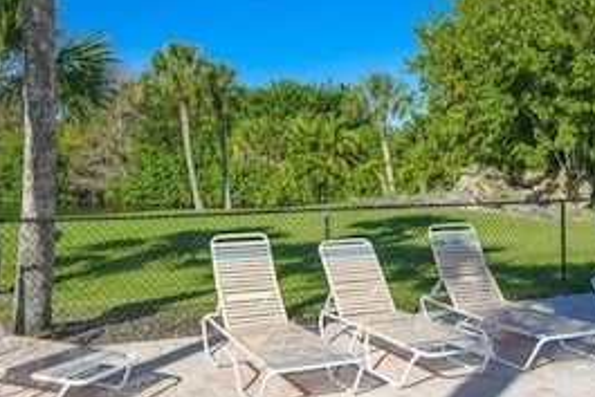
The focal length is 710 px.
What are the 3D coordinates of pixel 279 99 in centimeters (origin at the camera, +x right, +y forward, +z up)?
(-109, 3962, 558)

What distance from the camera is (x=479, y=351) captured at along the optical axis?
592cm

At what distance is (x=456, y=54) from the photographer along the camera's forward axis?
23959 millimetres

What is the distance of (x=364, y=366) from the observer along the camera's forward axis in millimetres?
5675

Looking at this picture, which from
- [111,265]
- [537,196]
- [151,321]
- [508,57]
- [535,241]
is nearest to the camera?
[151,321]

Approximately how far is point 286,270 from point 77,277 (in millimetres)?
3312

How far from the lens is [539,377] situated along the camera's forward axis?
5.97 meters

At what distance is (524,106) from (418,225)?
6545mm

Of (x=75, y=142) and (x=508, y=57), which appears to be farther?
(x=75, y=142)

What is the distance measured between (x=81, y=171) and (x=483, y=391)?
35.2 m

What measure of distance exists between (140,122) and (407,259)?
2735 centimetres

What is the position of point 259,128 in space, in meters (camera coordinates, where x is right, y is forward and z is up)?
(-2.14, 38.08, 3.80)

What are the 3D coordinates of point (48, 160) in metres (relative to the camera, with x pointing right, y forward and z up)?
(-2.43, 6.69, 0.37)

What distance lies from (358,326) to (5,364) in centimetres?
281

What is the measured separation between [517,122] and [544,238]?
7.61m

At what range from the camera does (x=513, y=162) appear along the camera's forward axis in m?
23.5

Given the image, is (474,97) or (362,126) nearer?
(474,97)

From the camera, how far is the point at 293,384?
5.77 meters

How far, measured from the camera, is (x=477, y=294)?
7.18 metres

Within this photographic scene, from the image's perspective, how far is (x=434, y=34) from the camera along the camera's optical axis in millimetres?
26843

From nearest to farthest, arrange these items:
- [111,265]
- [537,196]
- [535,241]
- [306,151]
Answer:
[111,265] < [535,241] < [537,196] < [306,151]

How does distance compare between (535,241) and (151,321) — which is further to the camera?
(535,241)

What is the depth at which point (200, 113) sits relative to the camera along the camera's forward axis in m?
36.2
